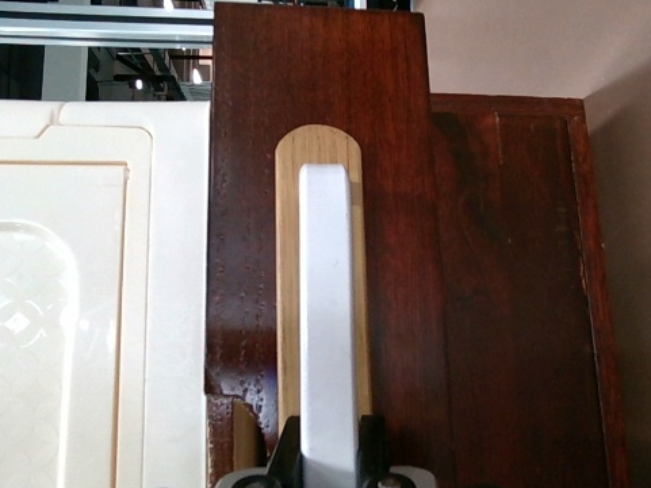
| pale wood strip position in the image | <286, 257> |
| the point at <126, 477> distance to camera (metres) | 0.247 |
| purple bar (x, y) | Not in view. |
